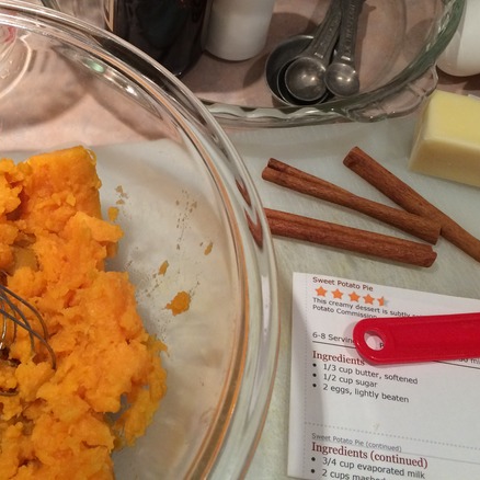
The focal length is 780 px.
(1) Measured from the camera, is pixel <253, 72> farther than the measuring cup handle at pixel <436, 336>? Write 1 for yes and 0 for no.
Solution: 1
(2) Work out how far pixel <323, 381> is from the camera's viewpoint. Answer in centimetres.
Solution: Approx. 30.1 centimetres.
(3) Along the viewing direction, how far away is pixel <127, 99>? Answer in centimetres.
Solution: Approx. 31.5 centimetres.
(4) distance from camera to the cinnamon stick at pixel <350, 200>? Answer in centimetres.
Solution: Approx. 34.0 centimetres.
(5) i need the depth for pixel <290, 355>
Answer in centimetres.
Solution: Approx. 30.6 centimetres.
